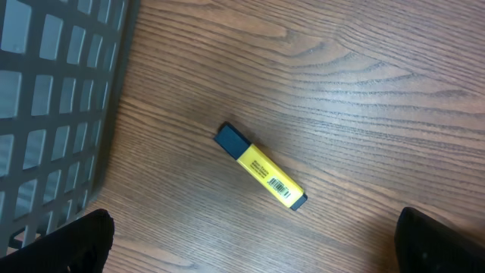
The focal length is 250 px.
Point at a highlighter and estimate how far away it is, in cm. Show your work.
Pixel: (289, 192)
Endpoints: (219, 129), (301, 204)
Size in the image = sqrt((301 - 219)^2 + (204 - 129)^2) = 111 px
True size: about 11.5 cm
Distance = focal length * true size / size in the image = 250 * 11.5 / 111 = 25.9 cm
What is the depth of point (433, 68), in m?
0.239
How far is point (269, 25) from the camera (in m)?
0.249
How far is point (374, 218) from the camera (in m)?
0.264
